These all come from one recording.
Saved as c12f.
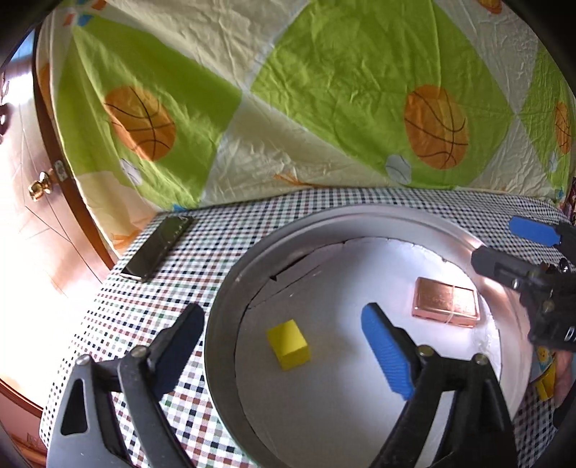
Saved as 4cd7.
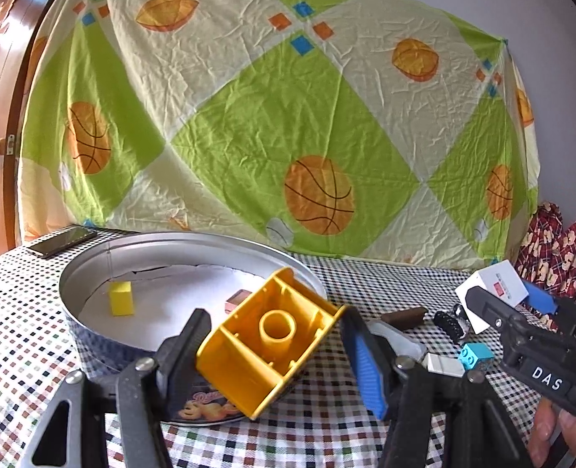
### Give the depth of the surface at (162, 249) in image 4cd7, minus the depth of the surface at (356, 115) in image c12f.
5.8 centimetres

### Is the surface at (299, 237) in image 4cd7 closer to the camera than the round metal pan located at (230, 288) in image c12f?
No

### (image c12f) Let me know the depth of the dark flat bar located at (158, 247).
~32.5 centimetres

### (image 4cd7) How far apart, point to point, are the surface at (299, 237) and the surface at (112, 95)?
~52.0 centimetres

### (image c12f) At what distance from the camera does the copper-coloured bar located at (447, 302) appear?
~16.4 centimetres

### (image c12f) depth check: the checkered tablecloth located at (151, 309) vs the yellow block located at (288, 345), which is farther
The checkered tablecloth

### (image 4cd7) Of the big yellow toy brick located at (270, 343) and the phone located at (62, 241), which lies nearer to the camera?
The big yellow toy brick

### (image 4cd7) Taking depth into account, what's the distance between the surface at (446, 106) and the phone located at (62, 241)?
~89.1 centimetres

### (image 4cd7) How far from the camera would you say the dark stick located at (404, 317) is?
~30.8 centimetres

